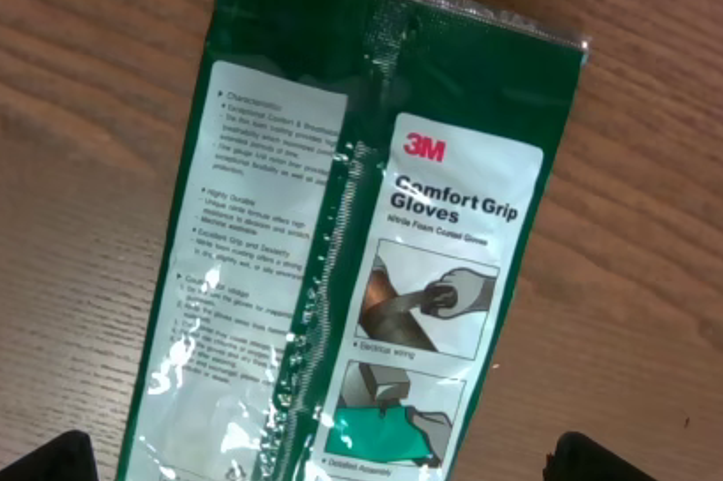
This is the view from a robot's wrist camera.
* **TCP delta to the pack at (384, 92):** Right by 2.4 cm; up by 3.4 cm; forward by 14.7 cm.
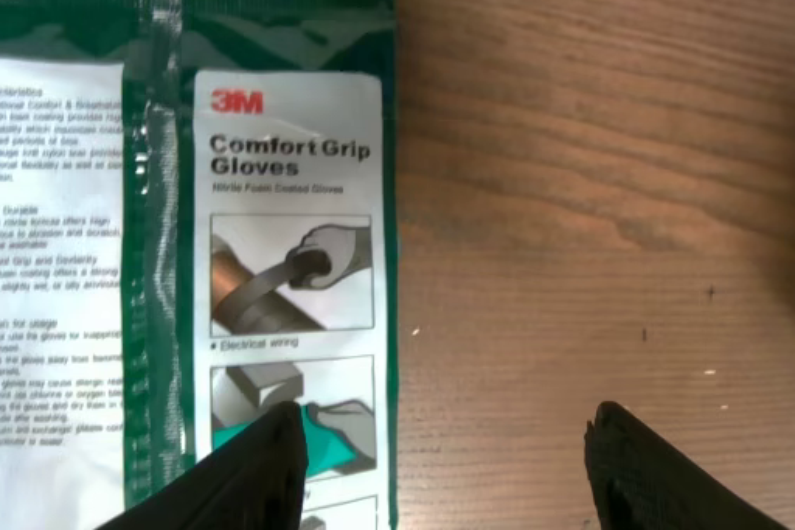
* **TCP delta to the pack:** Left by 8.4 cm; up by 0.3 cm; forward by 6.7 cm.
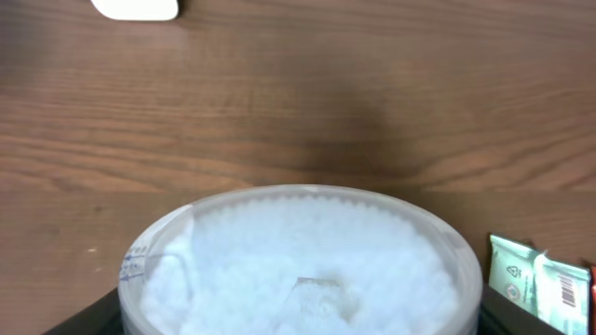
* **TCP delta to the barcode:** Right by 22.6 cm; down by 12.8 cm; forward by 11.2 cm.
